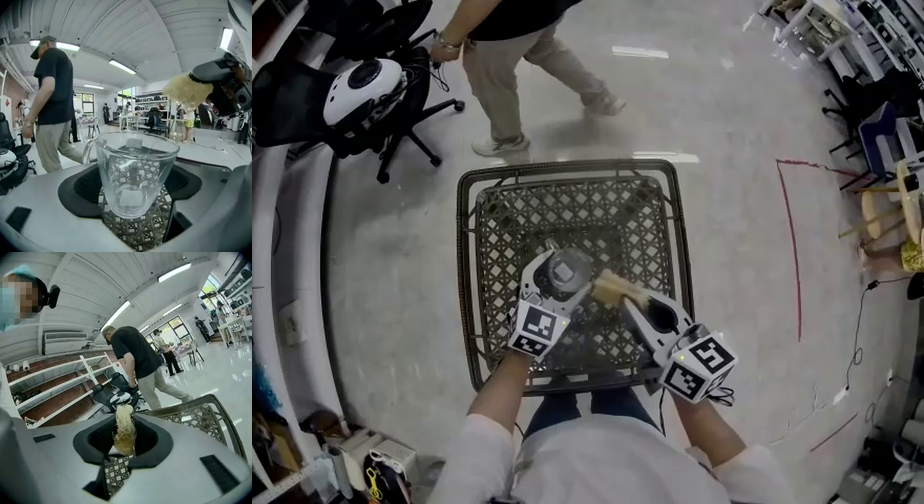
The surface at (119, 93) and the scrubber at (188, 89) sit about 592 cm from each other.
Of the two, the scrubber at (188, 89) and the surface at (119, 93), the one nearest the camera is the scrubber at (188, 89).
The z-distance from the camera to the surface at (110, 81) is 392 cm.
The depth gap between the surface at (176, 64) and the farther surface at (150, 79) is 152 cm.
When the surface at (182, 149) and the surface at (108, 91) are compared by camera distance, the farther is the surface at (108, 91).
